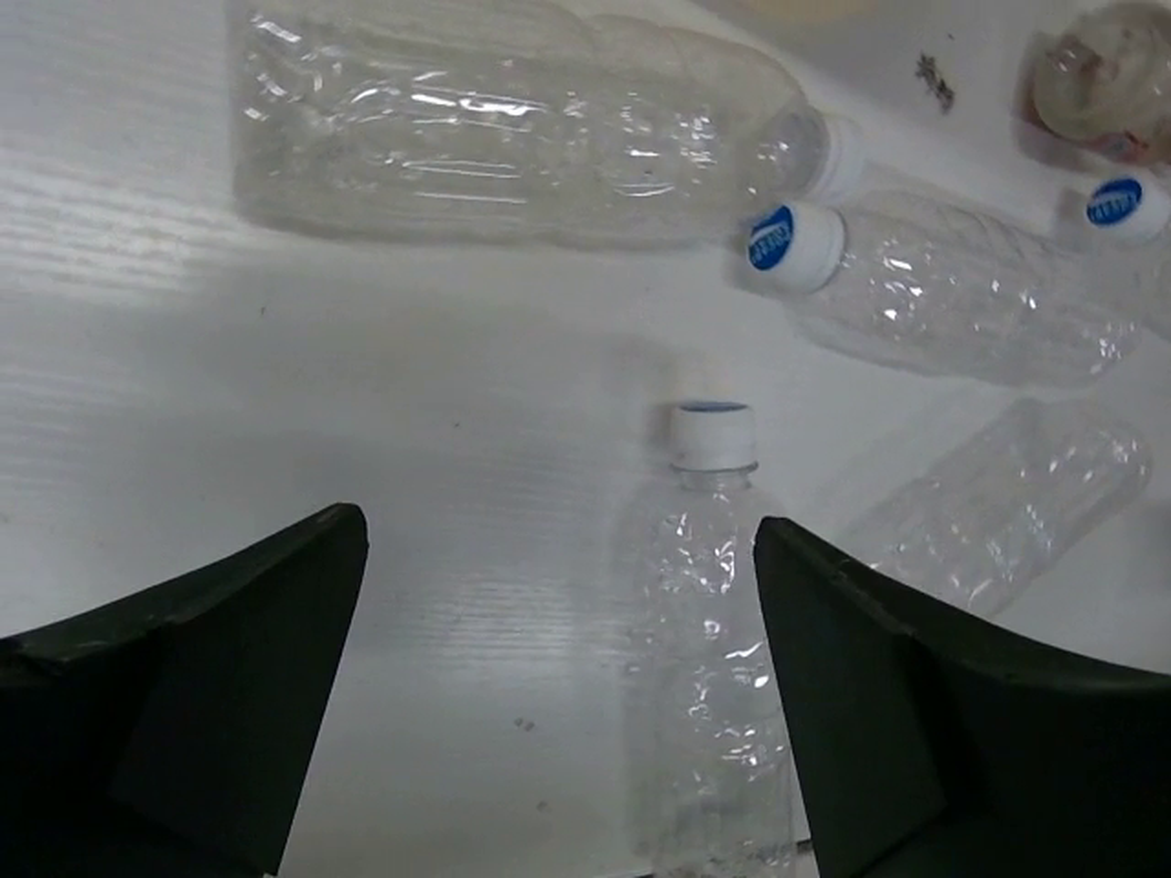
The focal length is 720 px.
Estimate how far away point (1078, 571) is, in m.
0.456
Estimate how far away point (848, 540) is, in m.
0.353
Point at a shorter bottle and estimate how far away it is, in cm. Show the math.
Pixel: (970, 531)
Edge pixels: (958, 447), (1048, 567)
Span in pixels = sqrt((1048 - 958)^2 + (567 - 447)^2) = 150 px
Real span: about 7.6 cm
Depth = focal length * real span / span in pixels = 720 * 7.6 / 150 = 36.5 cm
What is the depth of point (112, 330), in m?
0.201
